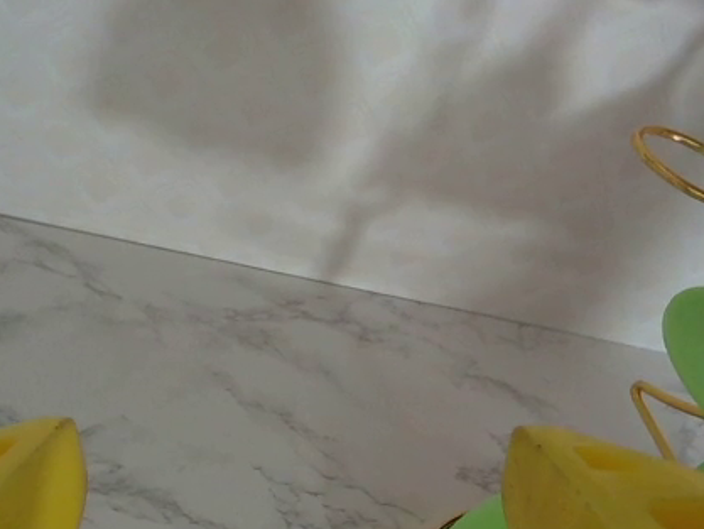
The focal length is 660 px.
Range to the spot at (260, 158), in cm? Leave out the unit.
48.3
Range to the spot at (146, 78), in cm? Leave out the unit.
42.8
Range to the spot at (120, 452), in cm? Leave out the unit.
41.2
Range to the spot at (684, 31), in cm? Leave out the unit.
43.4
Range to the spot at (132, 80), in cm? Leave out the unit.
42.7
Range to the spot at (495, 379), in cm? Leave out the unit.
58.5
